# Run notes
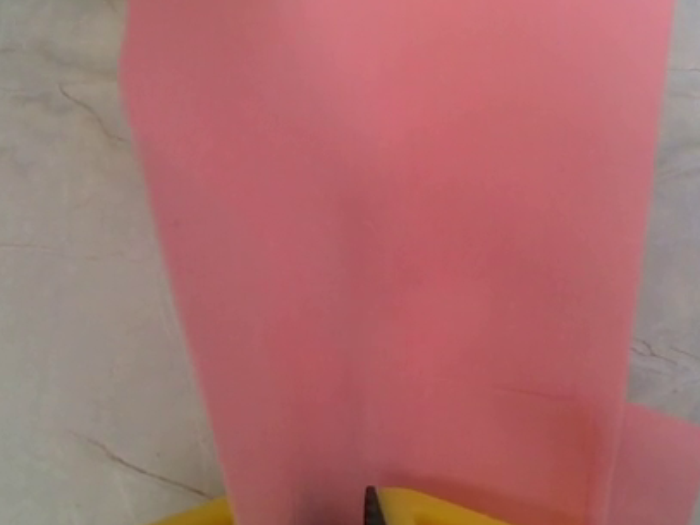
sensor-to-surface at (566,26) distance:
133 millimetres
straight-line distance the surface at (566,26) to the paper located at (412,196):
49 millimetres
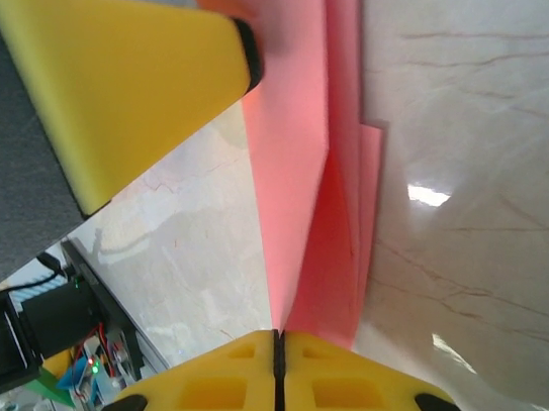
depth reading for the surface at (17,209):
63 millimetres
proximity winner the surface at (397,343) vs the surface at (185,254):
the surface at (397,343)
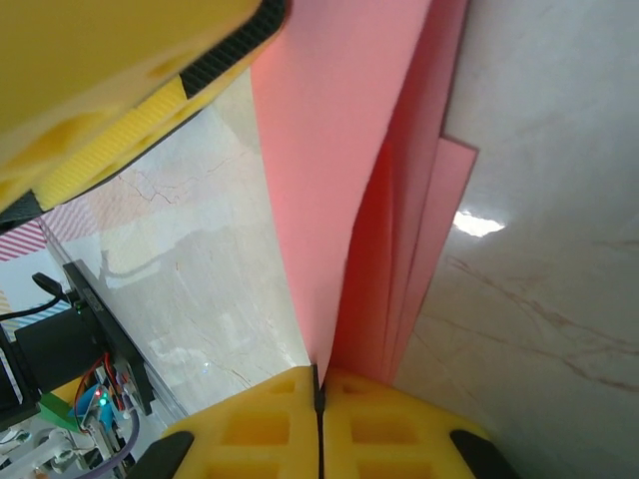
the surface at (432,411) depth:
67 millimetres
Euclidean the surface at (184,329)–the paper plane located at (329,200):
134 millimetres
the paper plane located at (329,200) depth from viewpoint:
70 millimetres
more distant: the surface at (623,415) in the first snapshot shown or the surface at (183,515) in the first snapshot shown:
the surface at (623,415) in the first snapshot shown
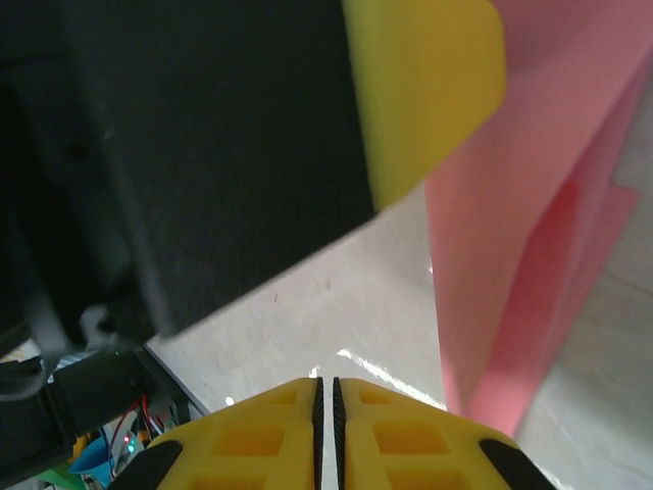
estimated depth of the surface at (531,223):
87 millimetres
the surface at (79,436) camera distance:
326 millimetres
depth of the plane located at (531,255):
89 millimetres
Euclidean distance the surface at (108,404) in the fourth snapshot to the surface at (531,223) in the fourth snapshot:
368 millimetres
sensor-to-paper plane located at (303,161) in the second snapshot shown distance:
94 millimetres
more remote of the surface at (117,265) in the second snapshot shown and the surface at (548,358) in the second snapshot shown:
the surface at (117,265) in the second snapshot shown
